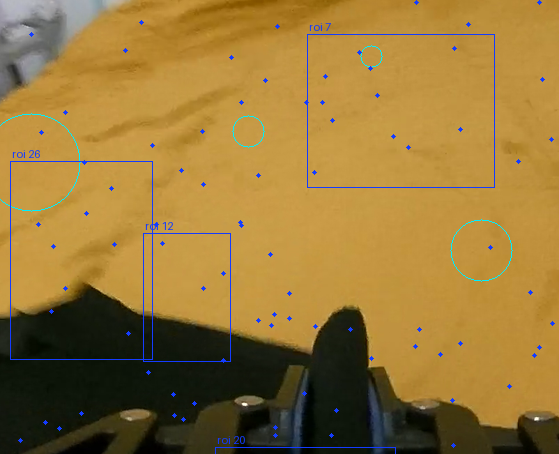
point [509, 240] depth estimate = 28.0 cm
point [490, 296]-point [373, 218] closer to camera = Point [490, 296]
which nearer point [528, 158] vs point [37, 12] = Point [528, 158]
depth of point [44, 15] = 176.6 cm
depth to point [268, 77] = 80.4 cm
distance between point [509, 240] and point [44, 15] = 199.5 cm
